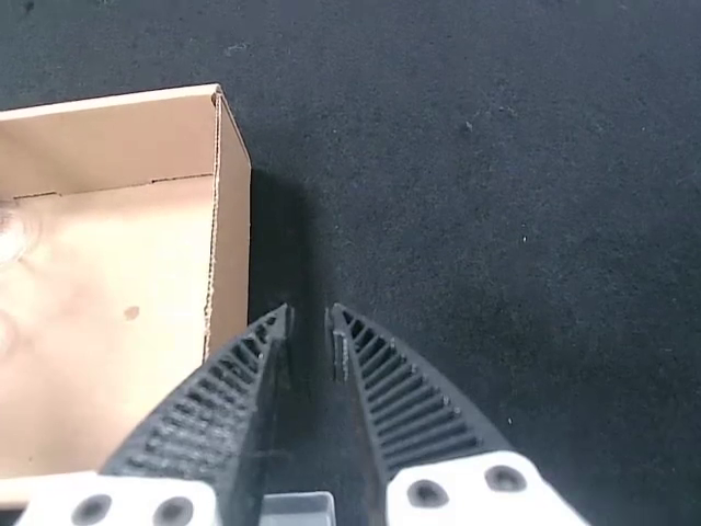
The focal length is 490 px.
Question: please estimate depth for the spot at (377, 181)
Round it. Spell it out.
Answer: twenty-three centimetres

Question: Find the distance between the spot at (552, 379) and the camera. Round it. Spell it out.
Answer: nineteen centimetres

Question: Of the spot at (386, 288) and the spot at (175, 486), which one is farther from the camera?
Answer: the spot at (386, 288)

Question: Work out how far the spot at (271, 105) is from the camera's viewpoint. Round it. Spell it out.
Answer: twenty-six centimetres

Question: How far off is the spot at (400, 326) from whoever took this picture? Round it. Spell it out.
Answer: twenty centimetres

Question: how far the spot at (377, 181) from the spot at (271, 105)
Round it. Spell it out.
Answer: eight centimetres

